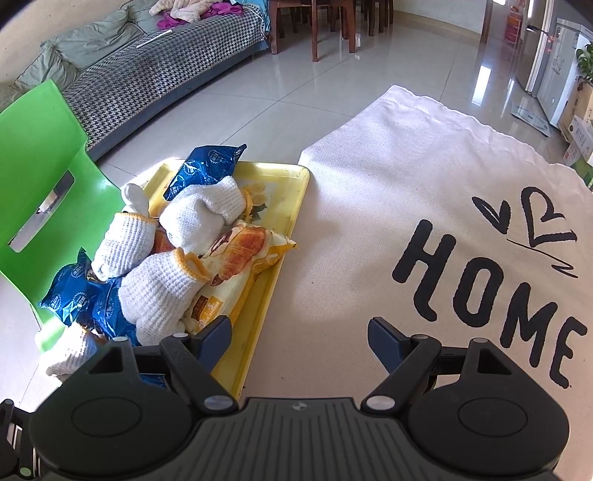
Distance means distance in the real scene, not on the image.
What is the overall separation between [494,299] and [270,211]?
0.264 m

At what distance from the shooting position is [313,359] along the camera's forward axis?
0.727 ft

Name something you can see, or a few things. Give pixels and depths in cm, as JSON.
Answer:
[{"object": "bread packet", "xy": [237, 259], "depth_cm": 21.3}, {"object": "sofa", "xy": [149, 74], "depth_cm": 84.7}, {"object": "tray", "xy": [286, 222], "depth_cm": 29.3}, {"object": "white cloth bag", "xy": [407, 177], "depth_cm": 28.6}]

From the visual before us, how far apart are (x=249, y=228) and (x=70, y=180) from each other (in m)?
0.372

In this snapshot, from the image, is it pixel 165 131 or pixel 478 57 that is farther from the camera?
pixel 478 57

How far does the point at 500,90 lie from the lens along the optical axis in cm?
115.9

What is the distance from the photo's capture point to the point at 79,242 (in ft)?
1.130

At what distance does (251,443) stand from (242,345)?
18.8 cm

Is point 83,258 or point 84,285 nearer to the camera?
point 84,285

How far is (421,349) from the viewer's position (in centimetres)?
8.1

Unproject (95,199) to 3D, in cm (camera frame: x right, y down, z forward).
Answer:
(-34.0, -9.7, 36.2)

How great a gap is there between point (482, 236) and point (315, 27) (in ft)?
4.879

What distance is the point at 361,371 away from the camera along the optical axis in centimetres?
21.4

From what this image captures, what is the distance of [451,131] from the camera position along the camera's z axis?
0.345m

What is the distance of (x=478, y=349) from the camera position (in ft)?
0.247

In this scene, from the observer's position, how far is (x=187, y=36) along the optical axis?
0.884 meters

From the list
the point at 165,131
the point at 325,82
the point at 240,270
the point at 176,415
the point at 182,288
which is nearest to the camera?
the point at 176,415

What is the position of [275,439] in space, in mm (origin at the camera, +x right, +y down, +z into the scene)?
(-5, 35, 45)
